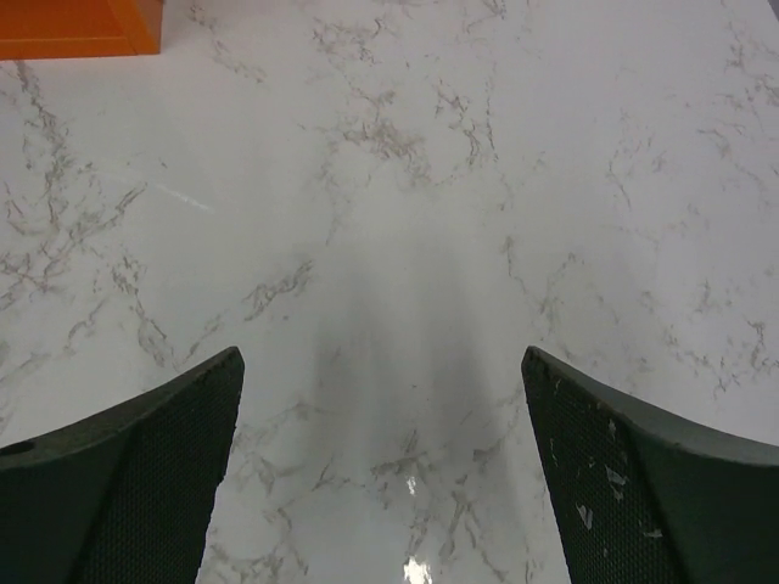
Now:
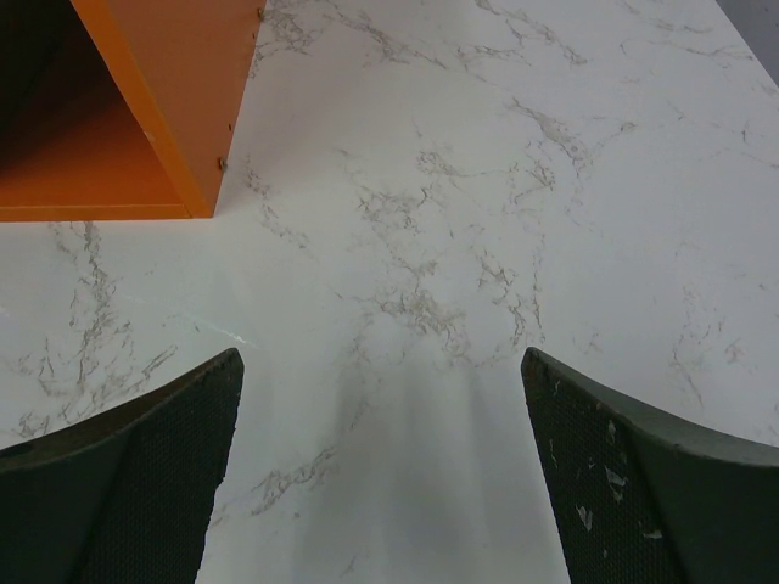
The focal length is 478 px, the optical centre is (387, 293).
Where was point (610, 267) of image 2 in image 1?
[557, 92]
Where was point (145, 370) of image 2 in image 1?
[118, 206]
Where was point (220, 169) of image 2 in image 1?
[160, 2]
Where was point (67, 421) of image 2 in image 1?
[49, 255]
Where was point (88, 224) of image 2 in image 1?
[19, 63]
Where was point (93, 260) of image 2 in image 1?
[36, 102]
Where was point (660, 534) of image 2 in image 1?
on the gripper
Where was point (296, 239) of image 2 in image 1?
[252, 73]
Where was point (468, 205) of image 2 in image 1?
[422, 35]
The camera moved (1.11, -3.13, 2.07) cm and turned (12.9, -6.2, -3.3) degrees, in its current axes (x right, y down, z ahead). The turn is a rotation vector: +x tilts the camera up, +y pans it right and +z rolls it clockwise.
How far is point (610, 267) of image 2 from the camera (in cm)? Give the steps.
Match in image 1: (557, 92)
Lens distortion: small
Corrected for the turn = (557, 92) rotated by (-12.9, 6.2, 3.3) degrees = (613, 215)
Disparity in y = 215 - 267 = -52 px
Pixels from centre = 215 - 293 = -78 px
Depth = (focal length * move down - pixels from centre * move ahead) / disparity = (478 * (-3.13) - (-78) * 2.07) / (-52) = (-1496.14 - (-161.46)) / (-52) = -1334.68 / (-52) = 25.7 cm
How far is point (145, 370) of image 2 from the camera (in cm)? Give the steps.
Match in image 1: (118, 206)
Lens distortion: small
Corrected for the turn = (118, 206) rotated by (-12.9, 6.2, 3.3) degrees = (189, 303)
Disparity in y = 303 - 370 = -67 px
Pixels from centre = 303 - 293 = 10 px
Depth = (focal length * move down - pixels from centre * move ahead) / disparity = (478 * (-3.13) - 10 * 2.07) / (-67) = (-1496.14 - 20.7) / (-67) = -1516.84 / (-67) = 22.6 cm
